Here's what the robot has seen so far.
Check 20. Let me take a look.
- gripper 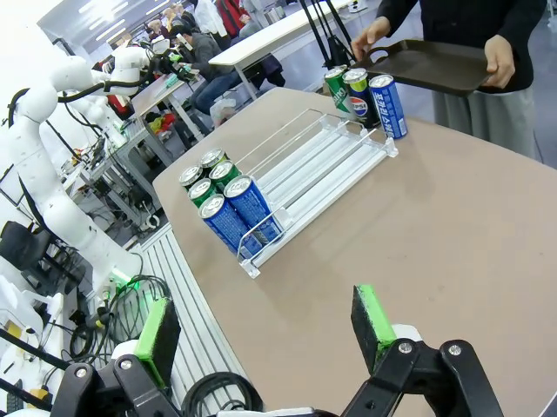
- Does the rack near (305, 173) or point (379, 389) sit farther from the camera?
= rack near (305, 173)
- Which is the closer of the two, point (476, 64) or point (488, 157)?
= point (488, 157)
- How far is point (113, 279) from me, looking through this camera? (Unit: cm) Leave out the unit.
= 90.6
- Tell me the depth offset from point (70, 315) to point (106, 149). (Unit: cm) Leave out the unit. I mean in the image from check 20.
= 132.7
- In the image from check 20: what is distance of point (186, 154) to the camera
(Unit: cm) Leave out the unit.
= 109.3
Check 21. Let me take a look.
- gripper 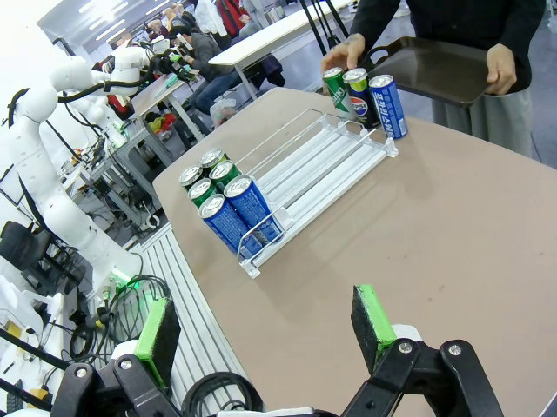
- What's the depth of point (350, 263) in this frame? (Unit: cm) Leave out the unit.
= 48.6
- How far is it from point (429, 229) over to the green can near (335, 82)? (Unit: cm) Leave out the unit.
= 40.9
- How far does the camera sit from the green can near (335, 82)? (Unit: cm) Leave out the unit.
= 67.8
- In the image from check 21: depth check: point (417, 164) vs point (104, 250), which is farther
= point (104, 250)
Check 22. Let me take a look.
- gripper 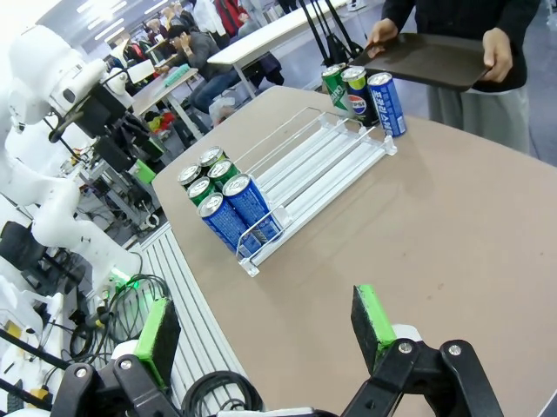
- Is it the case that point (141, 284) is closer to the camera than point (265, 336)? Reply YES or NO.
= NO
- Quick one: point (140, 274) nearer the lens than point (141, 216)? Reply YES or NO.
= YES
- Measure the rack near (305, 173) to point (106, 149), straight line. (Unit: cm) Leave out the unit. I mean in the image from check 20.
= 217.2
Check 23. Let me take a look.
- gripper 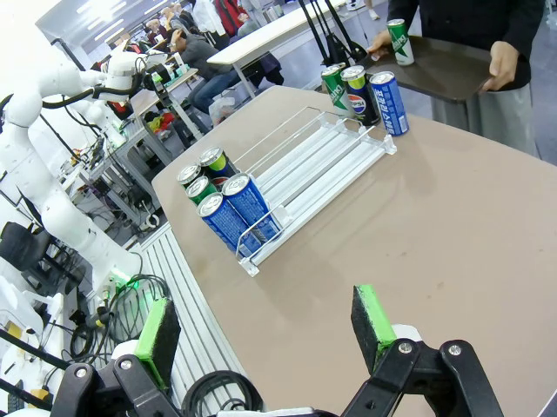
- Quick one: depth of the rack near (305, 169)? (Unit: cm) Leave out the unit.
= 68.3
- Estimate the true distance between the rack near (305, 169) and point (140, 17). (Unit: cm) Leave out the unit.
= 568.2
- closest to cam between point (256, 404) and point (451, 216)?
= point (451, 216)
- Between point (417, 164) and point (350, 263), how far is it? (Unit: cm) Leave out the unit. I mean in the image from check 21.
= 23.9
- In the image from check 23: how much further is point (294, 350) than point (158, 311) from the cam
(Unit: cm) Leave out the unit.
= 30.5
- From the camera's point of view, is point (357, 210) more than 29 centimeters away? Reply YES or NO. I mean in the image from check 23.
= YES
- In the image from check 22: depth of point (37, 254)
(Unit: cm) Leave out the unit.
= 245.5
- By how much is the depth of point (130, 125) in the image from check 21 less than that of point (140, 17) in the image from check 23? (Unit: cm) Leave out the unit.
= 177.4
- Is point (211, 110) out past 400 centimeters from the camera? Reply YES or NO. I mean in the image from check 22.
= NO
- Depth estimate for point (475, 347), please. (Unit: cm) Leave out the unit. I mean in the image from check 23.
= 30.9
